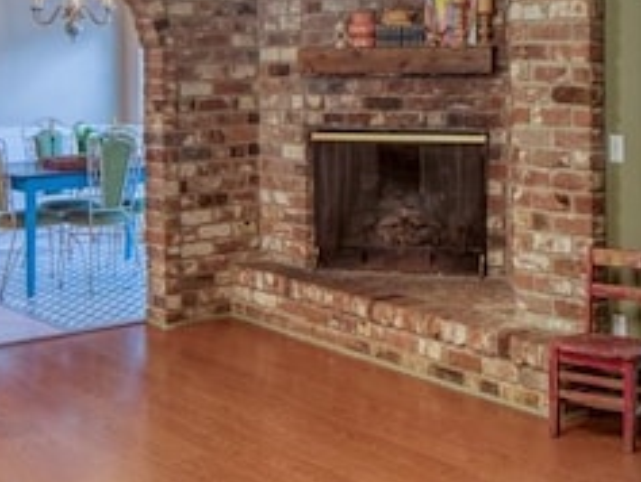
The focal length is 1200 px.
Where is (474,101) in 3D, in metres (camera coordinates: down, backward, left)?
(-0.70, -6.01, -0.78)

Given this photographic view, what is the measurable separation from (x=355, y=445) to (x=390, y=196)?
2.14 meters

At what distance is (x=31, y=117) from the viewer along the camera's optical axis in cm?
985

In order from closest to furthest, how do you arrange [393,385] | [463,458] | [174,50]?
[463,458], [393,385], [174,50]

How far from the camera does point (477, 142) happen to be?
599 centimetres

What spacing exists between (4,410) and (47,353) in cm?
101

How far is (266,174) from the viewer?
6.90 m

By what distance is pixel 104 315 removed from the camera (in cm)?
712

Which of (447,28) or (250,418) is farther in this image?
(447,28)

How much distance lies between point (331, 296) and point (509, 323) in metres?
1.15

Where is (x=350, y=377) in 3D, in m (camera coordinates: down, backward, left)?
(0.64, -5.63, -0.14)

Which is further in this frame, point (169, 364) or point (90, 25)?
point (90, 25)

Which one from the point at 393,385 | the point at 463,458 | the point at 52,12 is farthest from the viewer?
the point at 52,12

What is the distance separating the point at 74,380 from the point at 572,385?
2316 millimetres

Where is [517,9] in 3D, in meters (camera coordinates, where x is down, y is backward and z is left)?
(-1.02, -5.24, -0.87)

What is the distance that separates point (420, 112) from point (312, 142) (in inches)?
27.2

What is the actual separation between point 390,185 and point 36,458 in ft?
8.83

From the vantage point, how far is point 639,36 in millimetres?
4826

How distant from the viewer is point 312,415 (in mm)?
5032

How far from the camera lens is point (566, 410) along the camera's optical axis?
4.90 meters

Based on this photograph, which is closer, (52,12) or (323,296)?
(323,296)

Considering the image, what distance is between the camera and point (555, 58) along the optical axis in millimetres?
5089

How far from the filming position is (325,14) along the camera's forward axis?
647 cm
